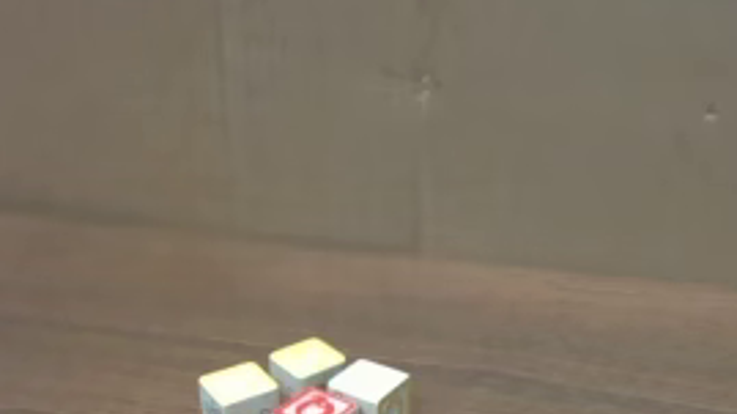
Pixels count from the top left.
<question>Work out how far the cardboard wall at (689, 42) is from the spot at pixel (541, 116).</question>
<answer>About 10.6 cm apart.</answer>
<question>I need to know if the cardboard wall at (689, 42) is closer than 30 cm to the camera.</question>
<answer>Nope</answer>
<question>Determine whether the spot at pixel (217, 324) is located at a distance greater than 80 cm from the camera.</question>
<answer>Nope</answer>
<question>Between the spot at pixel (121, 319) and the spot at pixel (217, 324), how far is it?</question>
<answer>Roughly 6.2 cm.</answer>
